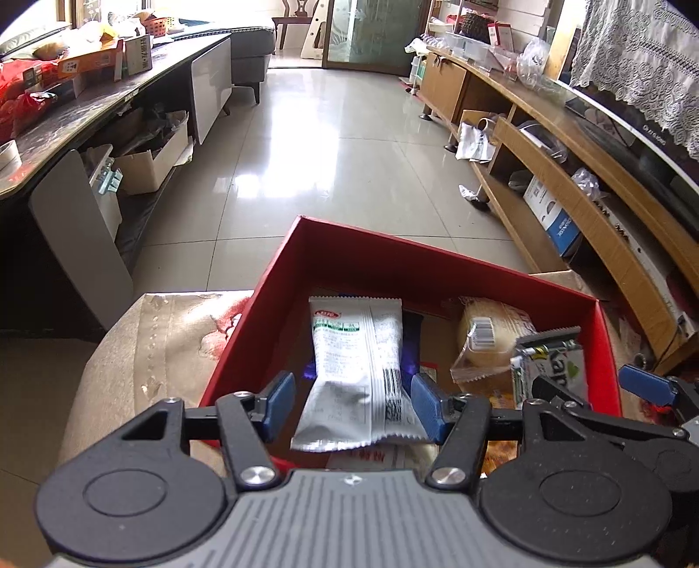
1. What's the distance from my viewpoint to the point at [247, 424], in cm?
About 8.2 cm.
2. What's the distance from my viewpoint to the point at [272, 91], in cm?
About 145.9 cm.
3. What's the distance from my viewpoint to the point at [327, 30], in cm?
About 178.3 cm.
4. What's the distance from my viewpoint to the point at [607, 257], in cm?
About 43.0 cm.
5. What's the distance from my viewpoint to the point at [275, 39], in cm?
About 109.9 cm.
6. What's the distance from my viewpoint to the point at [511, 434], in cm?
About 8.9 cm.
